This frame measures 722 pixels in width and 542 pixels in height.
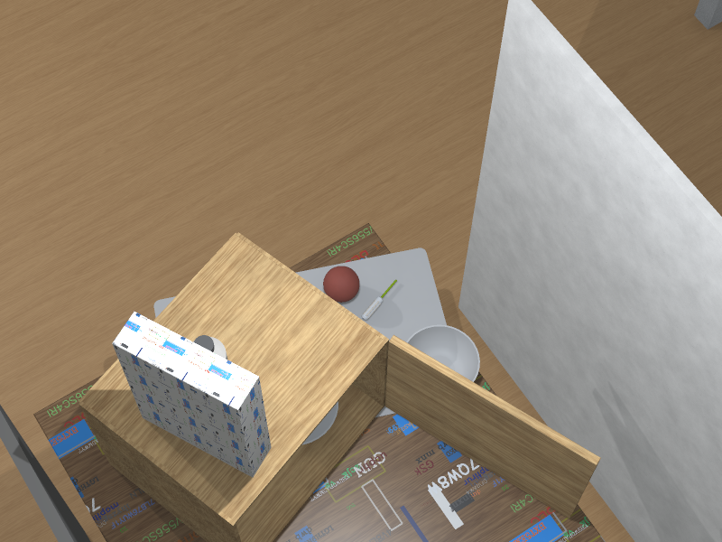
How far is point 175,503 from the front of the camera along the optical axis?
214.9 cm

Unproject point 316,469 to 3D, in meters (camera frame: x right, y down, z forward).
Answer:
(-0.077, 0.341, 2.287)

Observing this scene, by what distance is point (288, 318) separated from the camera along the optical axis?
2.104 m

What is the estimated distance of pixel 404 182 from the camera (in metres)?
3.383

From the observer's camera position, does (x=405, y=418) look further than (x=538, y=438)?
Yes

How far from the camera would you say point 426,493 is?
2.277 meters

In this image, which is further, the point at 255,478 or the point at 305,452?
the point at 305,452

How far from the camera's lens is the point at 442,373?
2063mm

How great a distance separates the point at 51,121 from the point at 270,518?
1.596 meters

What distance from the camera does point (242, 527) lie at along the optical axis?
7.353 feet

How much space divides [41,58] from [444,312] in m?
1.293

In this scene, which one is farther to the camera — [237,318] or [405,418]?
[405,418]

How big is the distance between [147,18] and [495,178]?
1410mm

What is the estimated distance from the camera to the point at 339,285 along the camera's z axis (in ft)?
7.819

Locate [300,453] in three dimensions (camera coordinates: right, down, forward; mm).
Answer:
(-106, 317, 2300)

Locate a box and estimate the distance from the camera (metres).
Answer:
[194,393], 1.770 metres

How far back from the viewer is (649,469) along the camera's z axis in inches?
105.19

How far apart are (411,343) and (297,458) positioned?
0.944 ft
